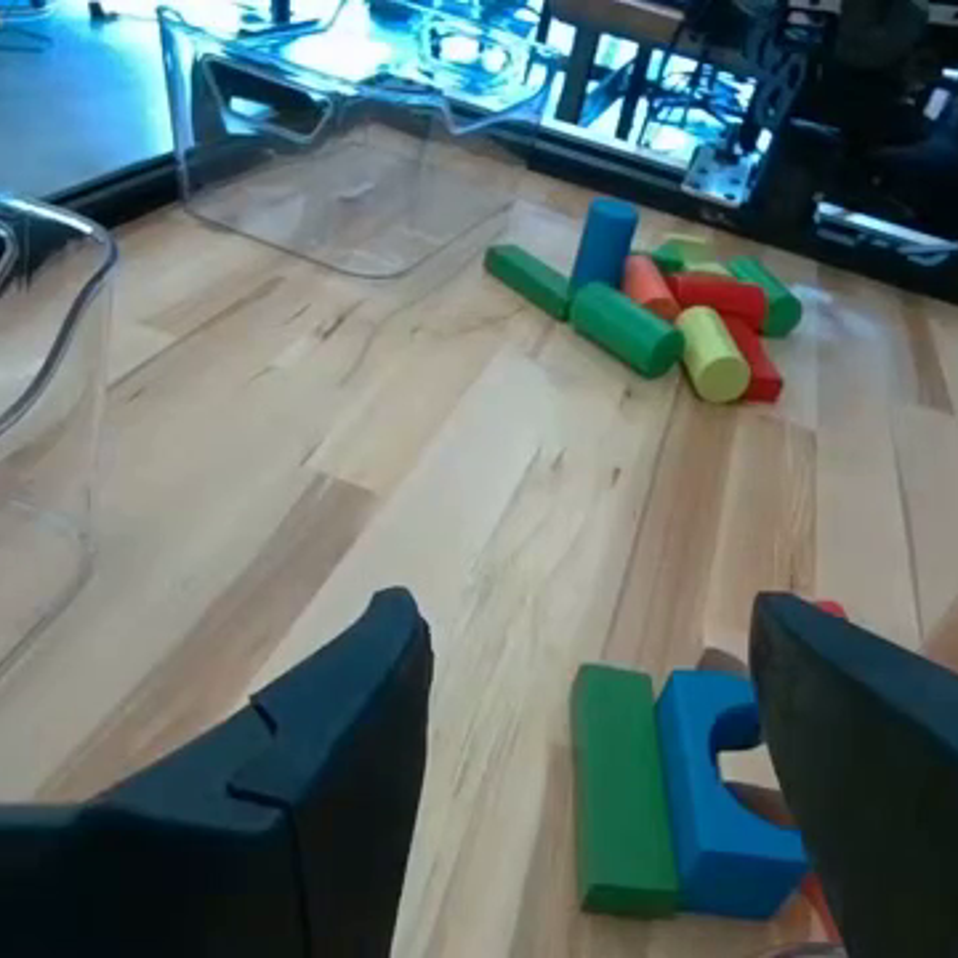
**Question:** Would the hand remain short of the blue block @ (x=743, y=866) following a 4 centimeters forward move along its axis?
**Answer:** yes

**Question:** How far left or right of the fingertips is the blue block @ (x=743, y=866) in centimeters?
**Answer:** The left/right gap between the gripper fingers and the blue block @ (x=743, y=866) measures 4.9 centimeters to the right.

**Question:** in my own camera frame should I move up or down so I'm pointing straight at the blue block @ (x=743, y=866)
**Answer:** In the gripper's camera frame, the direction toward the blue block @ (x=743, y=866) is down.

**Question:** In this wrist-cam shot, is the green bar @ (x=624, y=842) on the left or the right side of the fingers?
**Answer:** Aligning the TCP with the green bar @ (x=624, y=842) requires a shift to the right.

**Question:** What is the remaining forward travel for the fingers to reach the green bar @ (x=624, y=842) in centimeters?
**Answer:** In the gripper's forward direction, the gap from the tips to the green bar @ (x=624, y=842) measures 8.8 centimeters.

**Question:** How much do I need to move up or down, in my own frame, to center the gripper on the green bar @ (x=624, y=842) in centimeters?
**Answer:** In the eye-in-hand camera, the up/down gap between the gripper's aim and the green bar @ (x=624, y=842) is 11.2 centimeters down.

